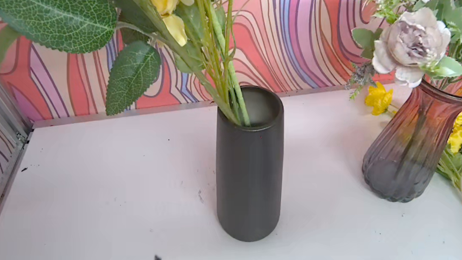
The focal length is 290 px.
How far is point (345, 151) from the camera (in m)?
0.541
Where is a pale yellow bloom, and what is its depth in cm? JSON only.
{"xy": [380, 95], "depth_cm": 59.9}
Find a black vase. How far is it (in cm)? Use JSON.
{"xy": [249, 146], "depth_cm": 29.1}
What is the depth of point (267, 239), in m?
0.425
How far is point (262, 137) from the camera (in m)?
0.286
